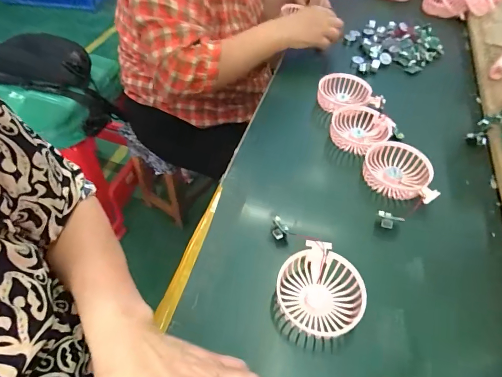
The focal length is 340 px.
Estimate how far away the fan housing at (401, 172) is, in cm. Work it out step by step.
Opposite edges: (362, 172), (434, 172)
True size ≈ 10.3 cm
Size in the image = 434 - 362 = 72 px
Depth = focal length × true size / size in the image = 340 × 10.3 / 72 = 48.6 cm
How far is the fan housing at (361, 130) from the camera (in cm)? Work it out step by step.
Opposite edges: (328, 129), (393, 129)
True size ≈ 10.1 cm
Size in the image = 393 - 328 = 65 px
Depth = focal length × true size / size in the image = 340 × 10.1 / 65 = 52.8 cm
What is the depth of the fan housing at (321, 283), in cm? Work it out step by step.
Opposite edges: (321, 241), (321, 338)
True size ≈ 10.4 cm
Size in the image = 338 - 241 = 97 px
Depth = focal length × true size / size in the image = 340 × 10.4 / 97 = 36.5 cm
